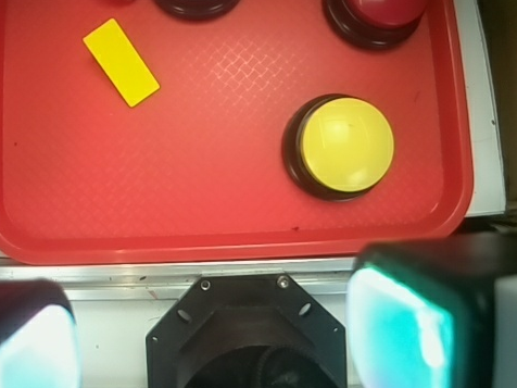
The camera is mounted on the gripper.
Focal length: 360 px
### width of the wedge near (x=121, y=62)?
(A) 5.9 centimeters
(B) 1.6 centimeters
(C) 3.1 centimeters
C

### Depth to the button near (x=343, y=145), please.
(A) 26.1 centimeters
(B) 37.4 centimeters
A

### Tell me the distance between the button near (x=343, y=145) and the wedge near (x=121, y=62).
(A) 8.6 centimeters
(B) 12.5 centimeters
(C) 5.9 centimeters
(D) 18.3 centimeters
D

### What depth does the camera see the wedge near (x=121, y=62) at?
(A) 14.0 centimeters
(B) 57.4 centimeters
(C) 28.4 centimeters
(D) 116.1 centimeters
C

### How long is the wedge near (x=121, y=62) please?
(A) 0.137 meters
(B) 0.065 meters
B

